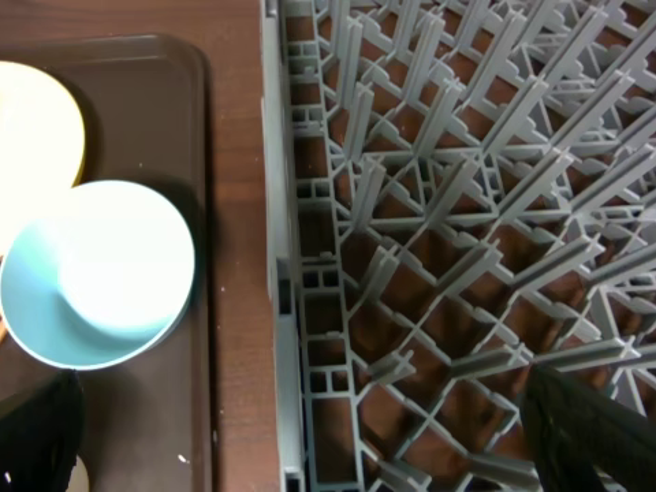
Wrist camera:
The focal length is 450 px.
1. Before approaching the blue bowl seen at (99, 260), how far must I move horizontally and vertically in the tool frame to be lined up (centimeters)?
Aligning the claw with the blue bowl seen at (99, 260) in the gripper's own frame takes 13.6 centimetres left and 6.6 centimetres down.
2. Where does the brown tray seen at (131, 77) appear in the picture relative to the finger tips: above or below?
In the picture, the brown tray seen at (131, 77) is above the finger tips.
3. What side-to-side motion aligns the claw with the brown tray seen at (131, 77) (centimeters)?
14.1 centimetres left to line up with the brown tray.
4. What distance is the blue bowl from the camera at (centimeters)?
30.6 centimetres from the camera.
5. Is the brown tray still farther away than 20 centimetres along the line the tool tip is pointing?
yes
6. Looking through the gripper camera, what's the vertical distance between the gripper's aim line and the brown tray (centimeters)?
4.4 centimetres up.
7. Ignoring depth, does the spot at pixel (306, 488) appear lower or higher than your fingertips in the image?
In the image, the spot at pixel (306, 488) appears lower than the fingertips.
